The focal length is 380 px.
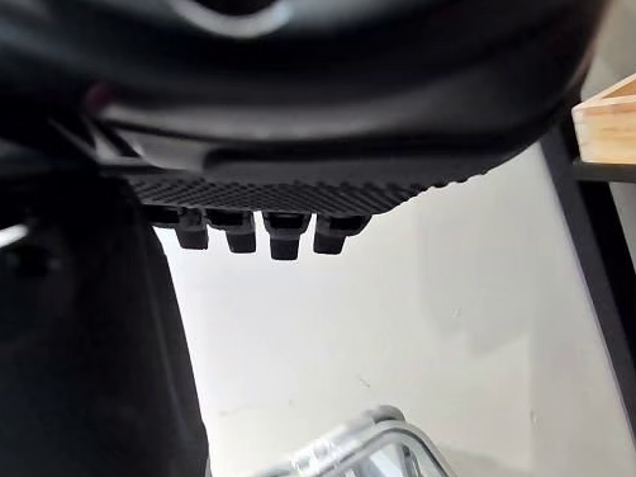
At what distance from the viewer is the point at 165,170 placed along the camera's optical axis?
0.208 ft

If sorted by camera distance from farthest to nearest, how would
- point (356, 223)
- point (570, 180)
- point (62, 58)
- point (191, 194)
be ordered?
point (570, 180)
point (356, 223)
point (191, 194)
point (62, 58)

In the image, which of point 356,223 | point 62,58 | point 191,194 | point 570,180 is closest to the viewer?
point 62,58

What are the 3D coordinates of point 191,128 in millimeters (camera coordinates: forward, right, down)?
(57, -19, -16)

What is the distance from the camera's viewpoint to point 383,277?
0.621 meters

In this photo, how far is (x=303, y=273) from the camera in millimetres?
611

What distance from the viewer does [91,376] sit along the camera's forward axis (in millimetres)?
59

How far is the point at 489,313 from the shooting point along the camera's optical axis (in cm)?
64.1

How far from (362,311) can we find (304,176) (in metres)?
0.576

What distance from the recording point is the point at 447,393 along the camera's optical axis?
65.5 cm

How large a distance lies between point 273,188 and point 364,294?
1.849 ft

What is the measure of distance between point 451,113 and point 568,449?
84.9 cm

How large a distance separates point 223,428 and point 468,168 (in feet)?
2.250

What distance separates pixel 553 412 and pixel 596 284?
0.236 meters

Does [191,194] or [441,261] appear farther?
[441,261]

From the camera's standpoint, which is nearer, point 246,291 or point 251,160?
point 251,160

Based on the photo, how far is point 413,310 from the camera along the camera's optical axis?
632 mm

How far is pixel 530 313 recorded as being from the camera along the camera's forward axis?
2.121ft

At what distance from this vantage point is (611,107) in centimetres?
47.1

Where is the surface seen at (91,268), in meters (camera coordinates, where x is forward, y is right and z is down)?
(0.056, -0.034, 0.005)

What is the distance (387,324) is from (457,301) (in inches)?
4.73

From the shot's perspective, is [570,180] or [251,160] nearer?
[251,160]

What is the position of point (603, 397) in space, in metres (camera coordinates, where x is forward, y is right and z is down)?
(0.676, 0.493, 0.276)
